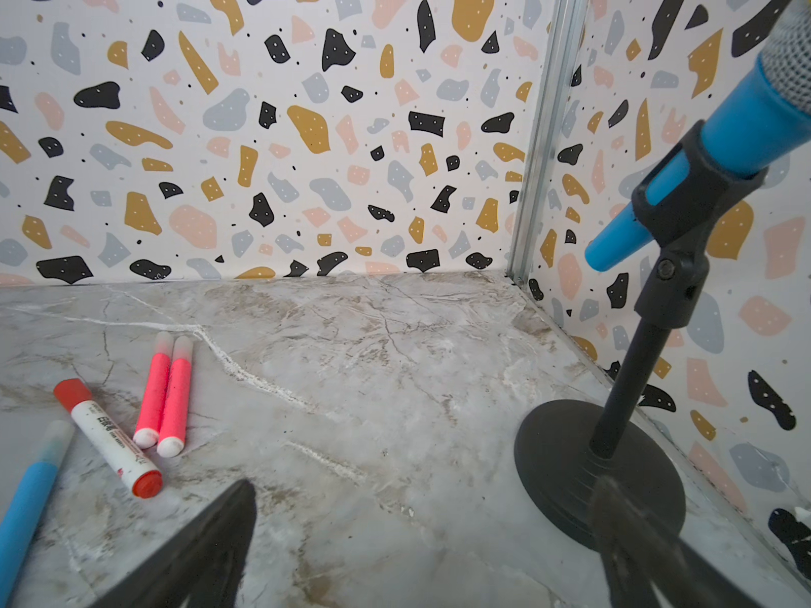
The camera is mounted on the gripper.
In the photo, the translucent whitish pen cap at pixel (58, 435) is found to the left of the gripper.
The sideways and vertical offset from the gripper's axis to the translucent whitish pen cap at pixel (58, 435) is 25.9 cm to the left and 9.8 cm down.
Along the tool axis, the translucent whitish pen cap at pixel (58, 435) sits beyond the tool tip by 11.0 cm.
